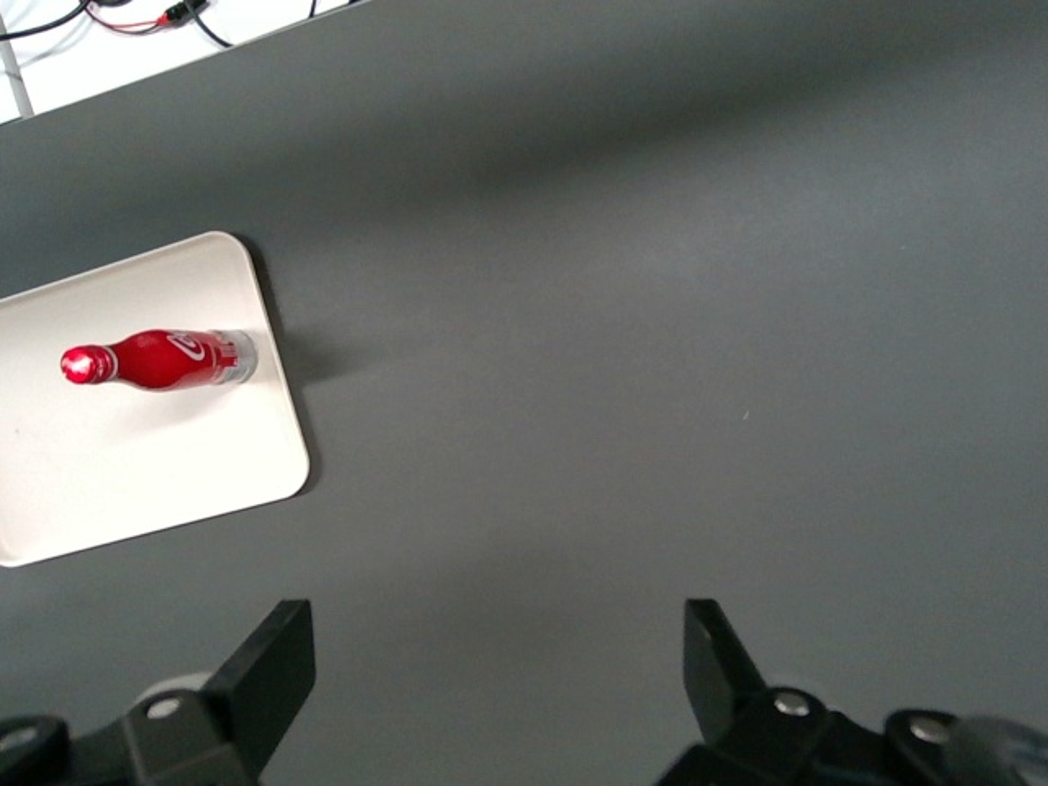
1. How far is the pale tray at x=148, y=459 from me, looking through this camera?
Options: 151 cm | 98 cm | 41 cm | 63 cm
63 cm
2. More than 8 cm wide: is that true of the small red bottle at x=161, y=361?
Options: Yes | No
No
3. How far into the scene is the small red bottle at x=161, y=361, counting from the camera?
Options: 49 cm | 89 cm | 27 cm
49 cm
